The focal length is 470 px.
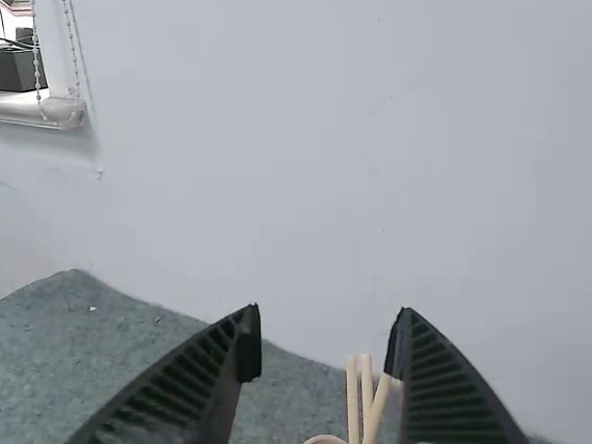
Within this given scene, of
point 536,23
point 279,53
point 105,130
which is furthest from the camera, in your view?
point 105,130

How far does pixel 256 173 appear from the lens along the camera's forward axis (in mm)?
505

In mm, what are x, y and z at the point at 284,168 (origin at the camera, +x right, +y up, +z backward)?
(-12, 55, -485)

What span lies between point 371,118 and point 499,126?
0.340ft

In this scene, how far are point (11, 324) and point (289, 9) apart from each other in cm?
53.1

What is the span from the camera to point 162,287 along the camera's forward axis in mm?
655

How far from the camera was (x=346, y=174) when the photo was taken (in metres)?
0.456

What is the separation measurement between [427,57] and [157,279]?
1.491ft

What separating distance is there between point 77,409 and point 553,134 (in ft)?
1.672

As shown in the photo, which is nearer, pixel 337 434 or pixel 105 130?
pixel 337 434

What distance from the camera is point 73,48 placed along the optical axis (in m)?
0.545

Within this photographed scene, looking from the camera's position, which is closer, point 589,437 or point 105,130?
point 589,437

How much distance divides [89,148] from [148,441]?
0.598 metres

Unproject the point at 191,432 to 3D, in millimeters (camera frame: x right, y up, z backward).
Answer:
(-19, -37, -84)

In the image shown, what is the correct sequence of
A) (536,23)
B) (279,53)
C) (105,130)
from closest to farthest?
(536,23)
(279,53)
(105,130)

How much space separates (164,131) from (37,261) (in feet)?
1.380

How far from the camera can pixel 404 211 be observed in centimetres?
44.2

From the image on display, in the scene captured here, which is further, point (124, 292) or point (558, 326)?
point (124, 292)

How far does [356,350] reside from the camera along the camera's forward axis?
0.534m

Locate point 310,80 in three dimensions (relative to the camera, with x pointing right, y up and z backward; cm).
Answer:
(1.3, 13.0, -43.2)

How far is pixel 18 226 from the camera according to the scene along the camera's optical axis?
0.776 m

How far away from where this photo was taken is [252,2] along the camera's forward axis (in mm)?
425

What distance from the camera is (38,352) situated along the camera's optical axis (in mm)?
567
